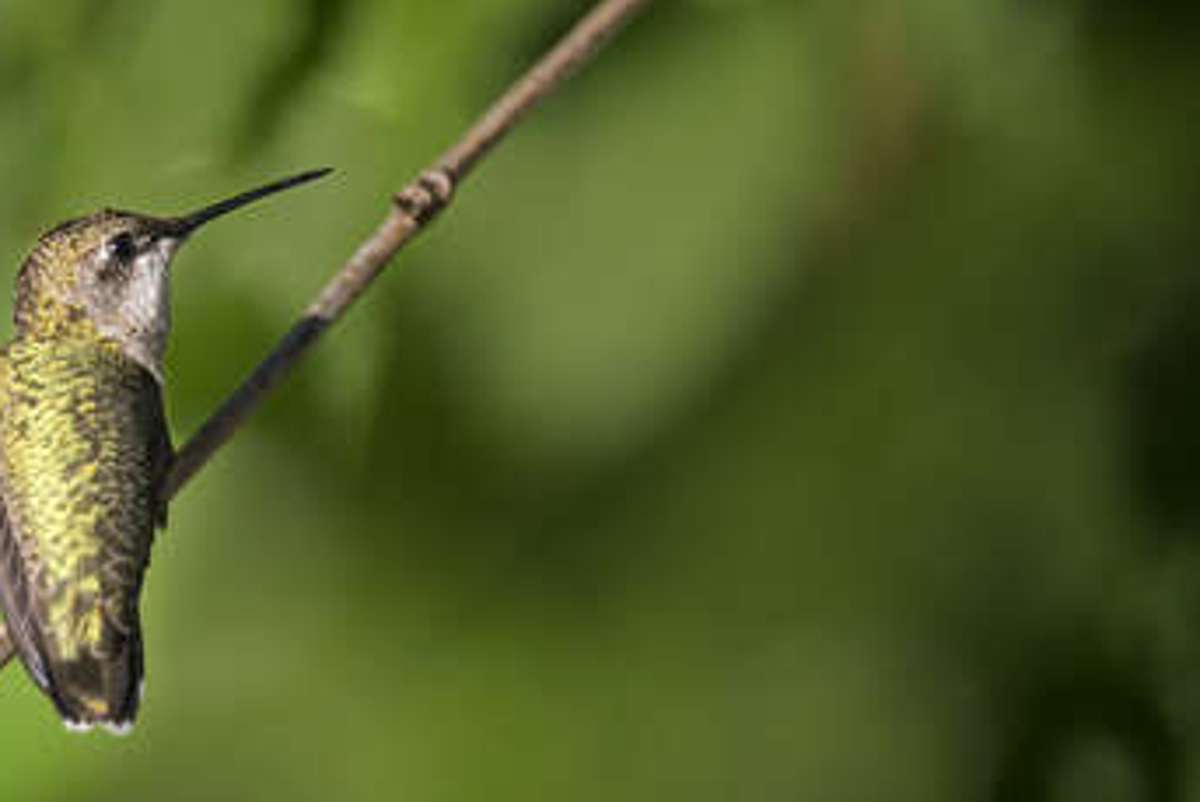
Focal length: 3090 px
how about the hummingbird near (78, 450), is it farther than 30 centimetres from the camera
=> yep
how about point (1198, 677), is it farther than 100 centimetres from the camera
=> nope
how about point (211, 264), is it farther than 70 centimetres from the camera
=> nope
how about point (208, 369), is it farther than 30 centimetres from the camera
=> yep
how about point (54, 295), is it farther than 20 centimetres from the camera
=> yep
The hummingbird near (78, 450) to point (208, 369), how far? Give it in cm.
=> 7.2
